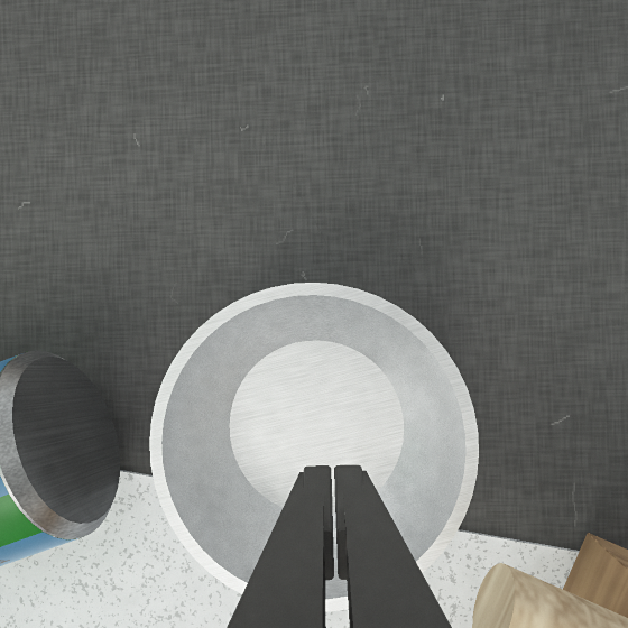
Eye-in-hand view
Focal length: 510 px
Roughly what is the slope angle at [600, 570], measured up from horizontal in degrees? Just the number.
90
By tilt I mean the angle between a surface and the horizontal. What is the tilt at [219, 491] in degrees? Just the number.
56
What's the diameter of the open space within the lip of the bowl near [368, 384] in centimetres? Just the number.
11.4
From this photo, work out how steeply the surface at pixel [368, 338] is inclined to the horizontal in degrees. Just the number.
54
